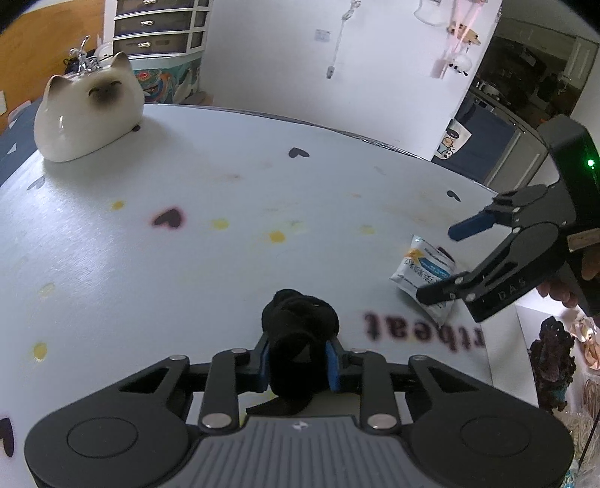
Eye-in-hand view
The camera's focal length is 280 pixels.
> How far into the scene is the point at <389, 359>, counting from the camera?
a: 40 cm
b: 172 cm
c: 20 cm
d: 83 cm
c
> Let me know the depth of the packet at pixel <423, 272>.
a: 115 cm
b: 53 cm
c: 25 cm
c
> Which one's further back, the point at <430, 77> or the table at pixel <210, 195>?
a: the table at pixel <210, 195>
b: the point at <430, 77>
b
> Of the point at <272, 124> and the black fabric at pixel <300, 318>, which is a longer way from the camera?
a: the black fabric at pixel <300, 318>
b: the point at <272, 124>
b
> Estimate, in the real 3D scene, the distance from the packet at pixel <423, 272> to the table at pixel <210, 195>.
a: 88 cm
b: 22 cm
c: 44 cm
b
